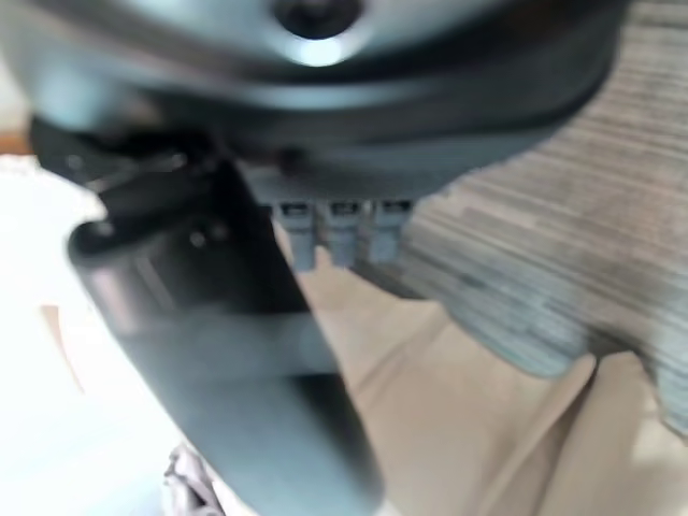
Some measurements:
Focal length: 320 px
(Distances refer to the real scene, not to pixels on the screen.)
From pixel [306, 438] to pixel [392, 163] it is 6.6 centimetres.
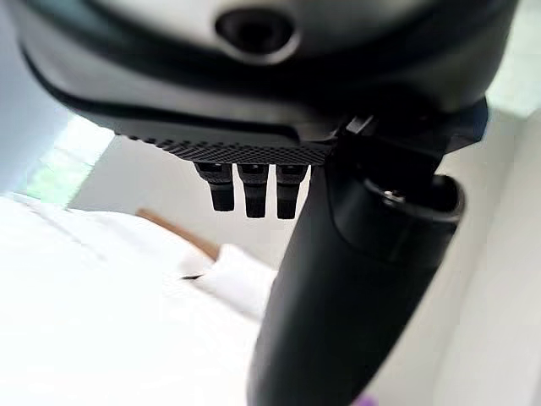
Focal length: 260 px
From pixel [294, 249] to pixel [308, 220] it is 1.4 centimetres.
